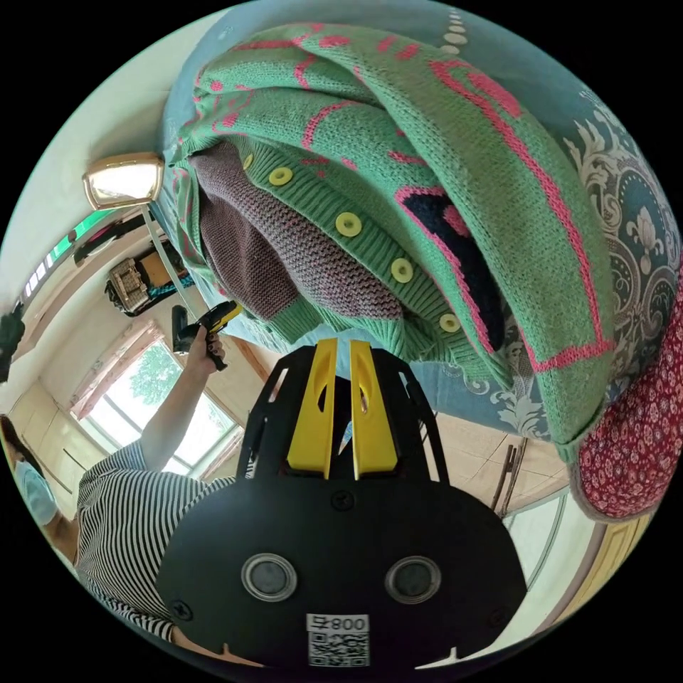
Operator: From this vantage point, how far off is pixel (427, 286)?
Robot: About 18.3 cm.
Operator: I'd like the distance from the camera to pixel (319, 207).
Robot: About 15.2 cm.
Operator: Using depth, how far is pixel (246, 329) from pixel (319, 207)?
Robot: About 64.8 cm.
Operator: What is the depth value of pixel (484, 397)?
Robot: About 22.6 cm.
